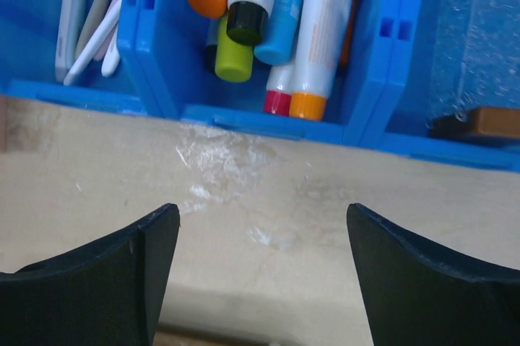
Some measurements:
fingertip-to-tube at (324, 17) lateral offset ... Right by 4.5 centimetres.
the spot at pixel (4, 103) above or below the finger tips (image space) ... Above.
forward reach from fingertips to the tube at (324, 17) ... 15.4 centimetres.
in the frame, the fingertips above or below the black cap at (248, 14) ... Below.
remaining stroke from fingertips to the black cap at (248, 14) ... 13.7 centimetres.
